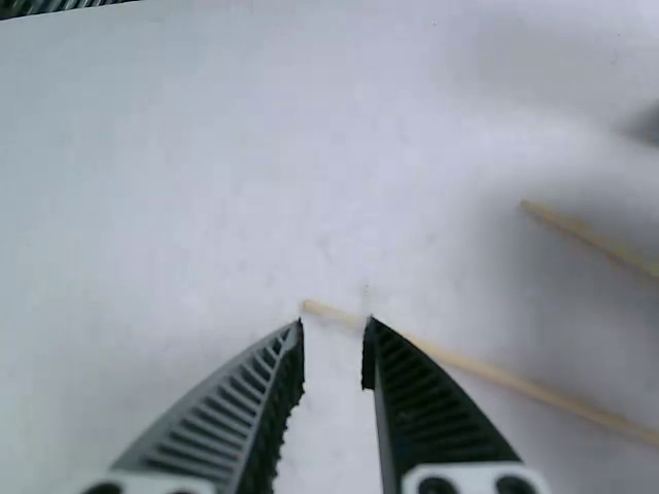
* **the point at (405,404) depth value:** 0.098 m.
* **the point at (262,201) distance from viewpoint:** 0.262 m.
* **line length the point at (244,230) to the point at (265,310):** 0.051 m.
* **camera range to the point at (244,230):** 0.253 m.
* **depth at the point at (265,310):** 0.226 m.
